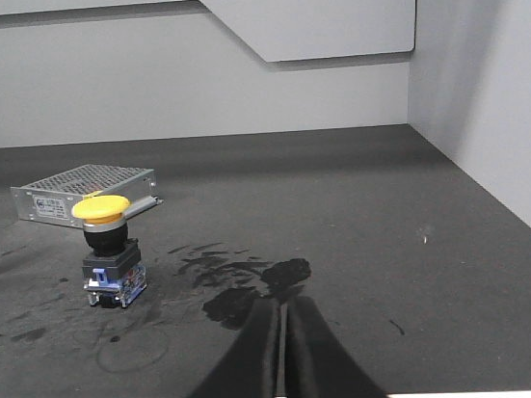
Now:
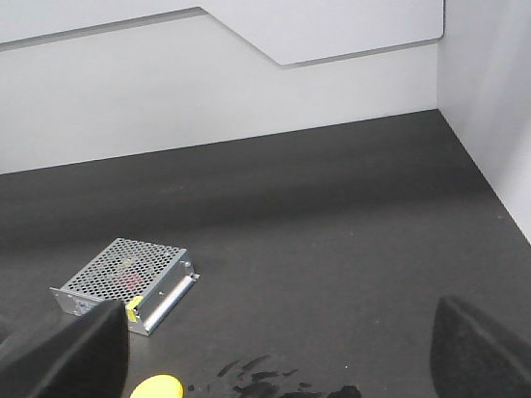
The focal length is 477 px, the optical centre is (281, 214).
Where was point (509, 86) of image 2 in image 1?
[466, 52]
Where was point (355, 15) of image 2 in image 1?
[337, 25]
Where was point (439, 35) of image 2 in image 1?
[411, 48]
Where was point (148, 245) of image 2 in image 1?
[117, 167]
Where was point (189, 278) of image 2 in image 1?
[152, 199]
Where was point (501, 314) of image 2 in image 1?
[451, 222]
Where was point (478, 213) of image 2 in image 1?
[437, 172]
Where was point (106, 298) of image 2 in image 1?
[65, 191]
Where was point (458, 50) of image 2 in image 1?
[426, 55]
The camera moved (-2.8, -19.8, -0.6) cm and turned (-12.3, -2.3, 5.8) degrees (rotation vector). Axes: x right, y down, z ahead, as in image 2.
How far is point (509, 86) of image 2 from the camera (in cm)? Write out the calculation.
In image 1: (466, 52)
Lens distortion: small
With the camera's turn undone = (466, 52) rotated by (12.3, 2.3, -5.8) degrees = (485, -100)
Parallax in y = -100 − 86 = -186 px
Pixels from centre = -100 − 214 = -314 px
Depth = (focal length × move down − pixels from centre × move ahead) ÷ parallax = (477 × (-19.8) − (-314) × (-0.6)) ÷ (-186) = (-9444.6 − 188.4) ÷ (-186) = -9633 ÷ (-186) = 51.8 cm
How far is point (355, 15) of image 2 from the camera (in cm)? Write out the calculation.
In image 1: (337, 25)
Lens distortion: small
With the camera's turn undone = (337, 25) rotated by (12.3, 2.3, -5.8) degrees = (337, -115)
Parallax in y = -115 − 15 = -130 px
Pixels from centre = -115 − 214 = -329 px
Depth = (focal length × move down − pixels from centre × move ahead) ÷ parallax = (477 × (-19.8) − (-329) × (-0.6)) ÷ (-130) = (-9444.6 − 197.4) ÷ (-130) = -9642 ÷ (-130) = 74.2 cm
